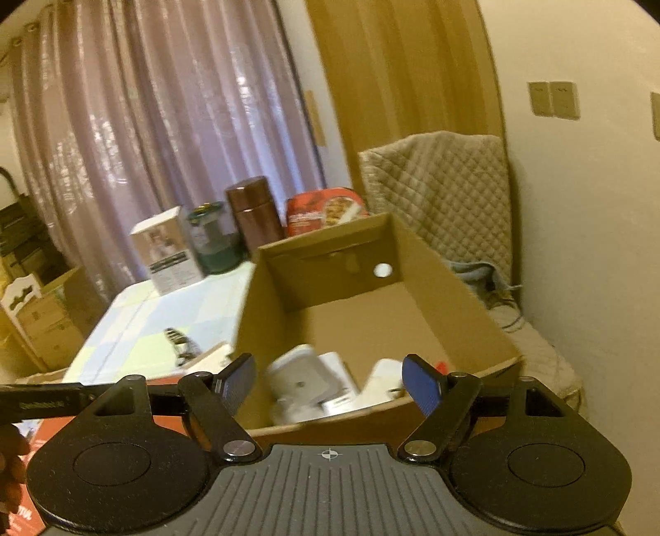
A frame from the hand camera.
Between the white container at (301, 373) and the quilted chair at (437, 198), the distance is 62.9 centimeters.
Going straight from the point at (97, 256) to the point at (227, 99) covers 124.1 centimeters.
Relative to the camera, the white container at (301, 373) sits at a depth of 31.8 centimeters.
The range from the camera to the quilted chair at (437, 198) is 75.7 centimeters.
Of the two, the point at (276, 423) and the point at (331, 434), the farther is the point at (276, 423).
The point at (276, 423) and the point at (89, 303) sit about 137.9 centimeters from each other.
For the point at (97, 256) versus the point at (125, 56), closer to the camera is the point at (125, 56).
